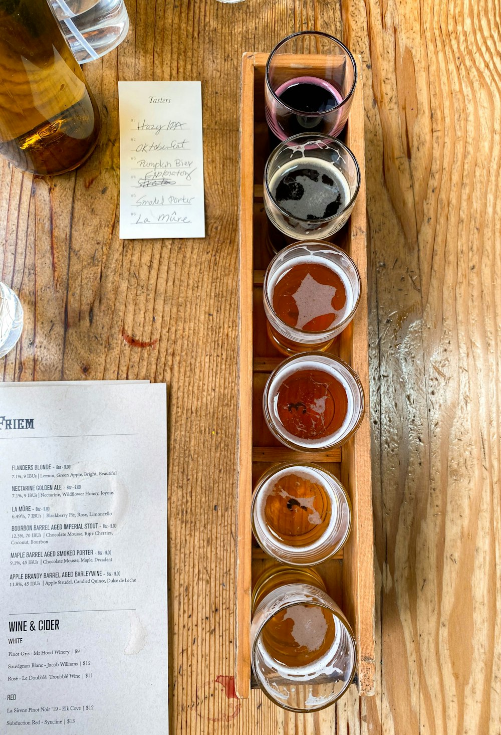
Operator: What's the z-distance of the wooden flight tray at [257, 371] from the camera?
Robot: 50.8cm.
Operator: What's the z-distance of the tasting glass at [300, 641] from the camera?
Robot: 47.0cm.
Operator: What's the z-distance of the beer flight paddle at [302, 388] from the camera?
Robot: 47.5cm.
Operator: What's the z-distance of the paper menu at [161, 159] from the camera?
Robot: 55.0cm.
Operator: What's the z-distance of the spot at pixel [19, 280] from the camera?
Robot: 54.2cm.
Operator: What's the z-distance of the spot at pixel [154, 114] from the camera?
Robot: 55.5cm.
